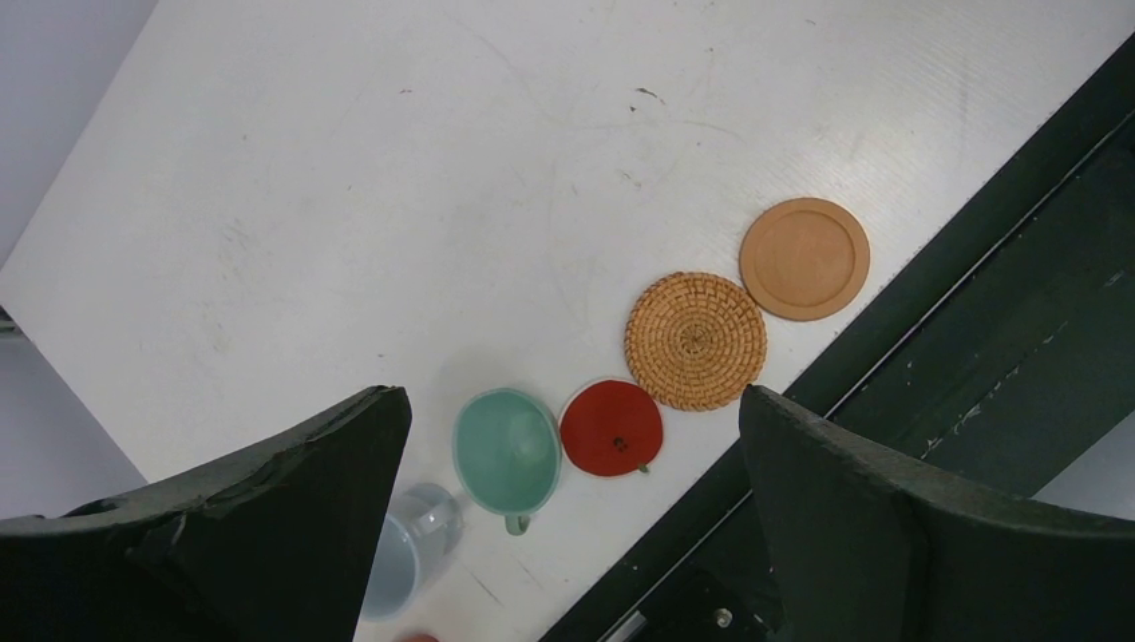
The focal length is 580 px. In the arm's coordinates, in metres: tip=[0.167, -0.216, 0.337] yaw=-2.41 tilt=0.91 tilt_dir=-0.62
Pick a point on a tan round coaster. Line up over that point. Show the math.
Tan round coaster: pixel (695, 327)
Spot straight below the gripper: (682, 354)
Error right in the image ≈ 0.009 m
Error up in the image ≈ 0.022 m
Image right, in the arm's axes = (cos(yaw), sin(yaw)) = (cos(-2.41), sin(-2.41)) = (-0.744, -0.668)
Image up, in the arm's axes = (-sin(yaw), cos(yaw)) = (0.668, -0.744)
Move = error right × image right + error up × image up = 0.009 × (-0.744, -0.668) + 0.022 × (0.668, -0.744) = (0.008, -0.022) m
New position = tip + move = (0.167, -0.216) + (0.008, -0.022) = (0.175, -0.238) m
Length of the move = √(0.008² + (-0.022)²) = 0.023 m
Lined up before moving (within 0.02 m)? 0.023 ≥ 0.02, so no
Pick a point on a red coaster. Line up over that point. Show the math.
Red coaster: pixel (612, 417)
Spot straight below the gripper: (682, 354)
Error right in the image ≈ -0.057 m
Error up in the image ≈ -0.052 m
Image right, in the arm's axes = (cos(yaw), sin(yaw)) = (cos(-2.41), sin(-2.41)) = (-0.744, -0.668)
Image up, in the arm's axes = (-sin(yaw), cos(yaw)) = (0.668, -0.744)
Move = error right × image right + error up × image up = -0.057 × (-0.744, -0.668) + (-0.052) × (0.668, -0.744) = (0.008, 0.077) m
New position = tip + move = (0.167, -0.216) + (0.008, 0.077) = (0.175, -0.139) m
Length of the move = √(0.008² + 0.077²) = 0.077 m
Lined up before moving (within 0.02 m)? 0.077 ≥ 0.02, so no
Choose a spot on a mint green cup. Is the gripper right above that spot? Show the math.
Mint green cup: pixel (506, 435)
Spot straight below the gripper: (682, 354)
Error right in the image ≈ -0.145 m
Error up in the image ≈ -0.069 m
Image right, in the arm's axes = (cos(yaw), sin(yaw)) = (cos(-2.41), sin(-2.41)) = (-0.744, -0.668)
Image up, in the arm's axes = (-sin(yaw), cos(yaw)) = (0.668, -0.744)
Move = error right × image right + error up × image up = -0.145 × (-0.744, -0.668) + (-0.069) × (0.668, -0.744) = (0.062, 0.148) m
New position = tip + move = (0.167, -0.216) + (0.062, 0.148) = (0.229, -0.068) m
Length of the move = √(0.062² + 0.148²) = 0.160 m
Lined up (within 0.02 m)? 0.160 ≥ 0.02, so no
